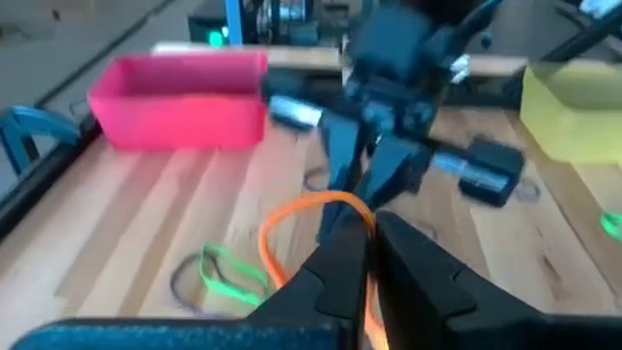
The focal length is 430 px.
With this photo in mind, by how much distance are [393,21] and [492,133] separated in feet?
1.094

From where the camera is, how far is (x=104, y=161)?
0.469m

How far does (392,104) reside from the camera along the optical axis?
0.267 meters

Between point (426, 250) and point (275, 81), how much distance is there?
0.780 feet

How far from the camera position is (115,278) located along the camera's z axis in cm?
34.5

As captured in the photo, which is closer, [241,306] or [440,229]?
[241,306]

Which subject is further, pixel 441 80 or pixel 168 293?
pixel 168 293

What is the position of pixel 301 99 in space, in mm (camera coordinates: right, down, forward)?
(-6, -53, 299)

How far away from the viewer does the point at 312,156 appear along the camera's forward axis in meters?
0.478

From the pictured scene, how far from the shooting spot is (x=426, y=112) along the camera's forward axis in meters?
0.266

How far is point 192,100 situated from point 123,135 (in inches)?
3.51

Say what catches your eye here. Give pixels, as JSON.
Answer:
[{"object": "orange band", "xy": [312, 224]}]

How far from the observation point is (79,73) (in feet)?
8.881

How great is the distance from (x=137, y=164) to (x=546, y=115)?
452 millimetres

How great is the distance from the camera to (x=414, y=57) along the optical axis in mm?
227

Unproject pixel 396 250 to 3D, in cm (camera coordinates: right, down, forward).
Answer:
(1.6, 1.4, 8.2)

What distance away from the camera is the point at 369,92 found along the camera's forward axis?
0.272 metres

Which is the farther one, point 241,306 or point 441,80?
point 241,306
